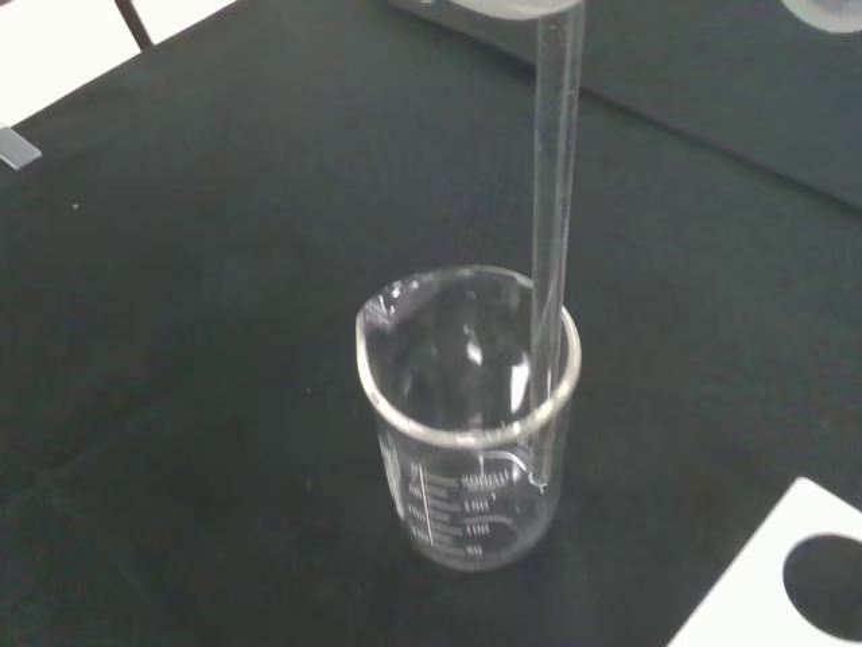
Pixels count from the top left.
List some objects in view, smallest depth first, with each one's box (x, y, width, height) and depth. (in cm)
1. white plate with hole: [669, 479, 193, 168], 20.8 cm
2. clear glass beaker: [357, 267, 224, 303], 24.2 cm

